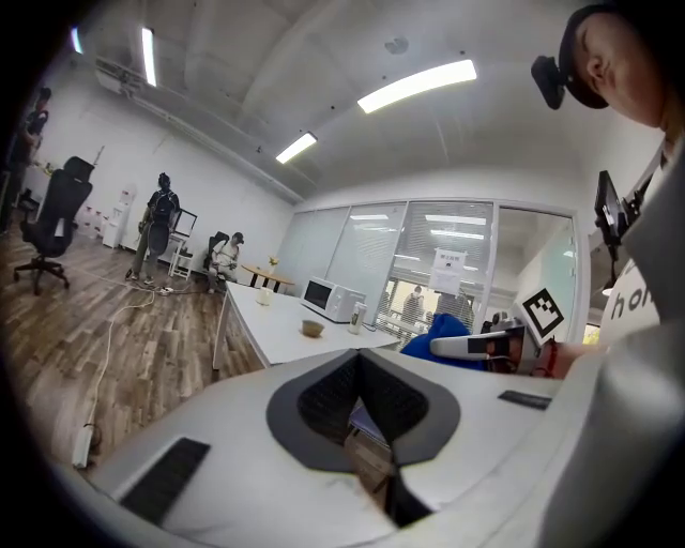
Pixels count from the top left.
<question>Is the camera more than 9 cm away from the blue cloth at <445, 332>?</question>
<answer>yes</answer>
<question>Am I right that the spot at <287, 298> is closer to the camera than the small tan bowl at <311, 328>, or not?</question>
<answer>no</answer>
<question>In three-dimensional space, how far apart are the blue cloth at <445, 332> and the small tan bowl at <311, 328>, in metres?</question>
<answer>0.650 m</answer>
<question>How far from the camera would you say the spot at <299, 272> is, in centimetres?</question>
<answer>313.5 cm</answer>
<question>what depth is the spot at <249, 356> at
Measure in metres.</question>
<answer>1.388 m</answer>
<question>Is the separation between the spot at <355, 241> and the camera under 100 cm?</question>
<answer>no</answer>
